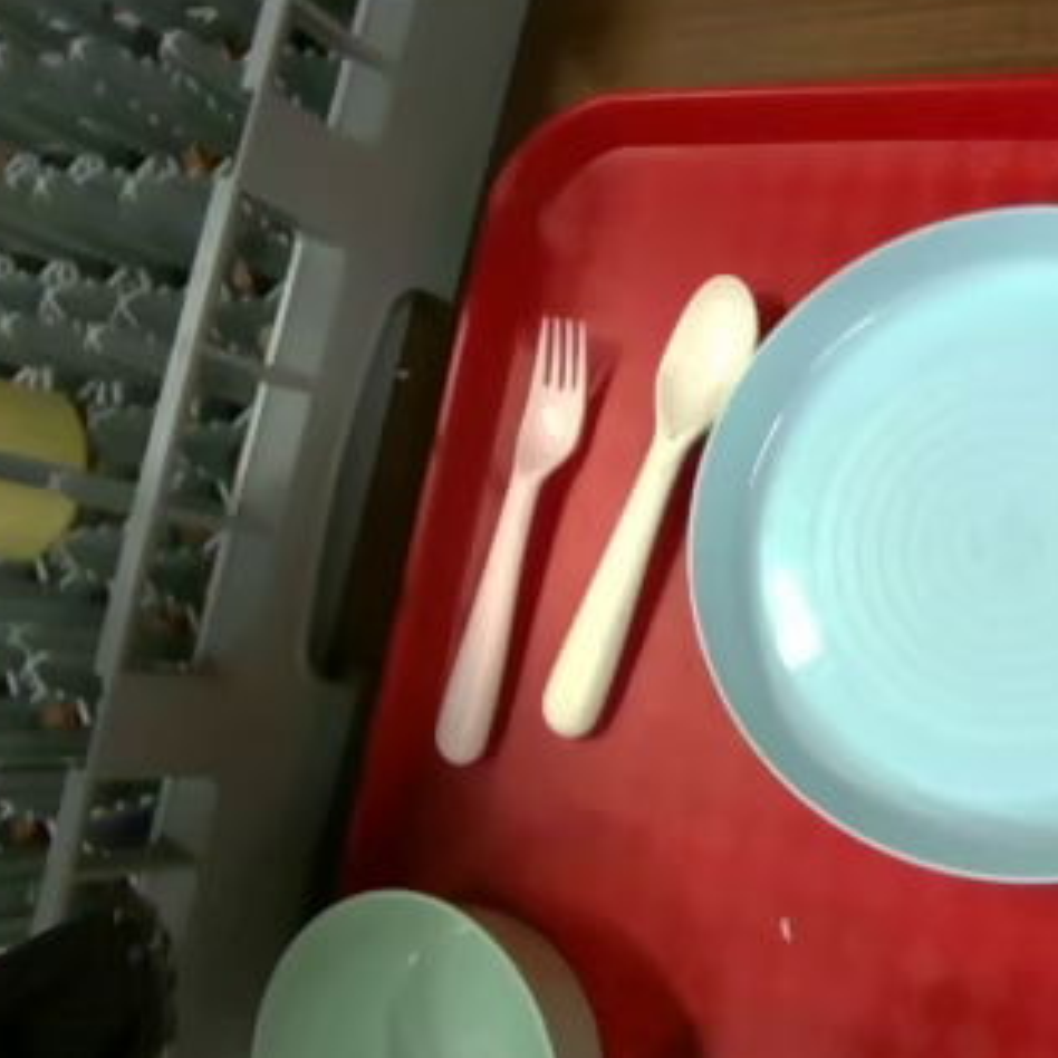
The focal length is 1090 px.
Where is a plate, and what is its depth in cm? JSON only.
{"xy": [1039, 540], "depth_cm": 30.1}
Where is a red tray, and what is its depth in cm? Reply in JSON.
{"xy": [604, 155], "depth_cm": 39.4}
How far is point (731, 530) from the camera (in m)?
0.337
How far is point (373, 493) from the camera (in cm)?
40.2
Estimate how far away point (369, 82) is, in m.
0.371
